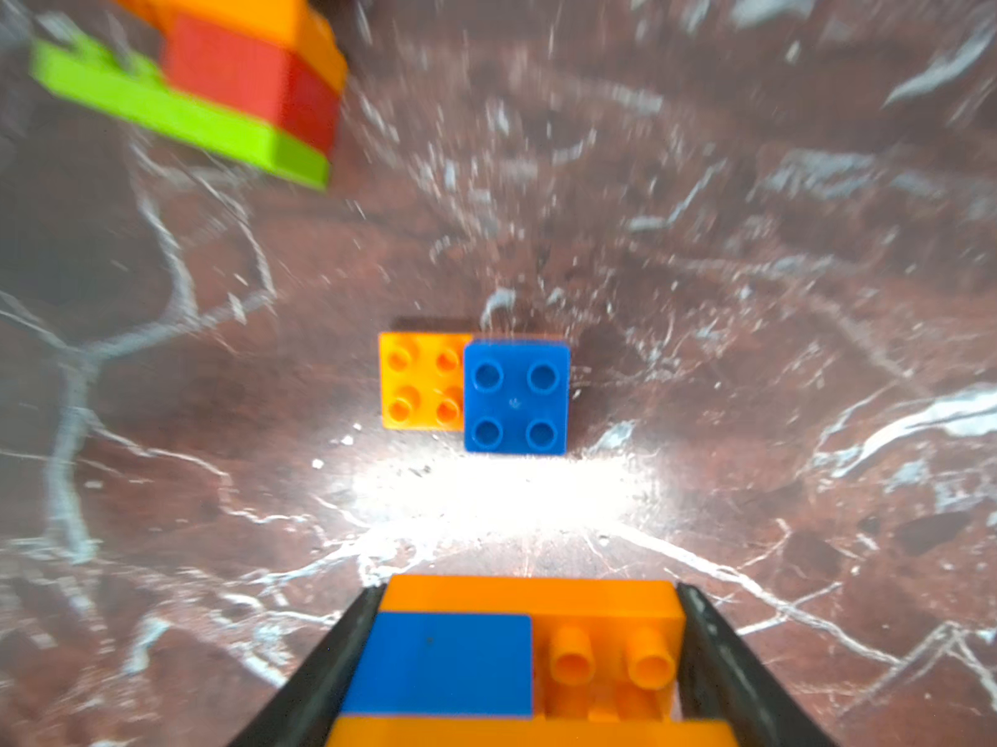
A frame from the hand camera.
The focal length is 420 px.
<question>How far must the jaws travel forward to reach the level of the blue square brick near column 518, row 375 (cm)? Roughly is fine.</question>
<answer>about 5 cm</answer>
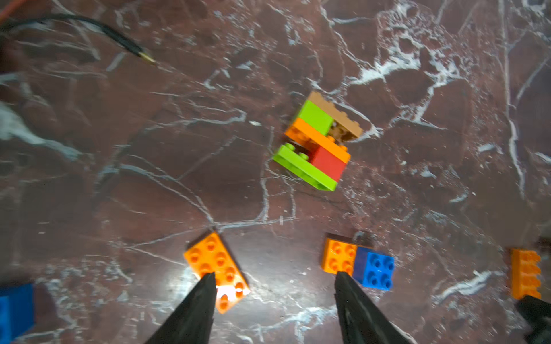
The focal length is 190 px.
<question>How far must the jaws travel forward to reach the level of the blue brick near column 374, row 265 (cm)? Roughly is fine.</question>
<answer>about 7 cm</answer>
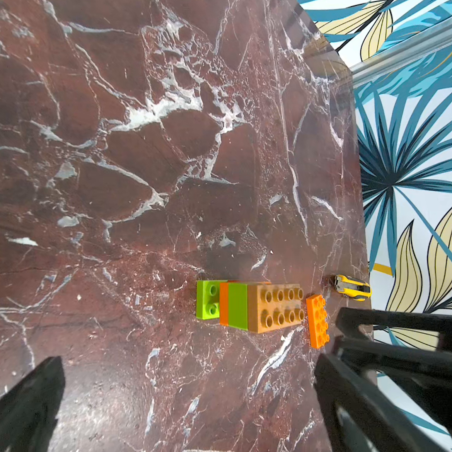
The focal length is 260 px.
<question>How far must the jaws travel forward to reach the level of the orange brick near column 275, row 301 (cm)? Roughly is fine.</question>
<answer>about 9 cm</answer>
